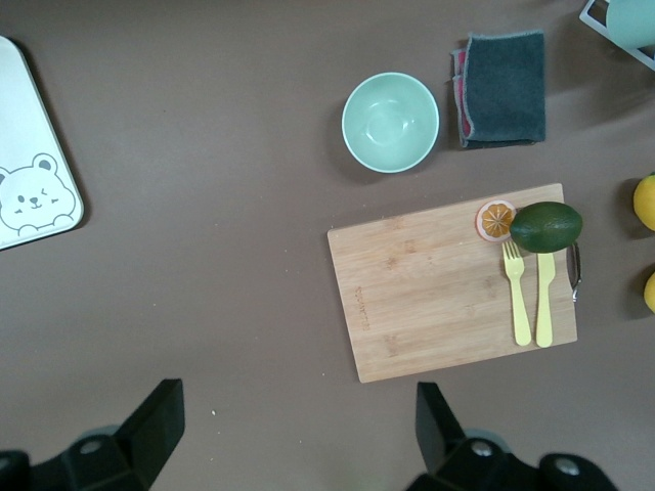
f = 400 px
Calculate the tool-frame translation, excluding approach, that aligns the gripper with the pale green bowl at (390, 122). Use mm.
Right by 95 mm and up by 183 mm.
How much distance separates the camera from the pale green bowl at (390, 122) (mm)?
527 mm.
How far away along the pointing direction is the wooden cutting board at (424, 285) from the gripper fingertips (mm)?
400 mm.
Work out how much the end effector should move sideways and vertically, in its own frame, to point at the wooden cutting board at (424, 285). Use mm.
Right by 149 mm and down by 42 mm.
